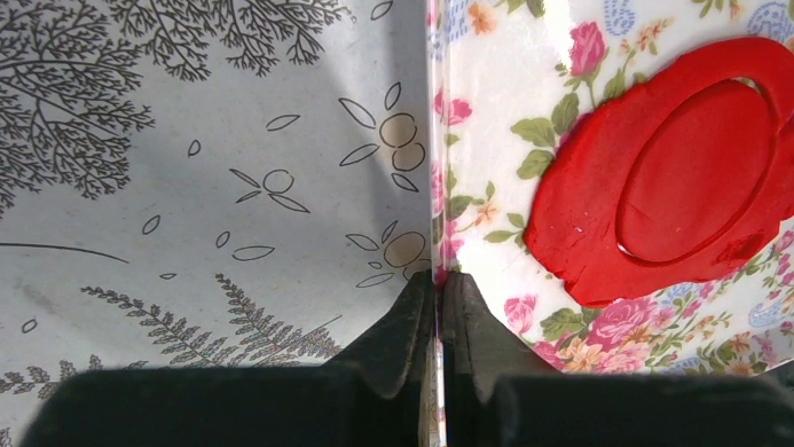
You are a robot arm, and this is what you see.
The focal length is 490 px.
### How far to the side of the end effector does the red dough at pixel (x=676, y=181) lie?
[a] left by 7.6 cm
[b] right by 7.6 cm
b

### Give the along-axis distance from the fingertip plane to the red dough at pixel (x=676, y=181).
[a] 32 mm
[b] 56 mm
a

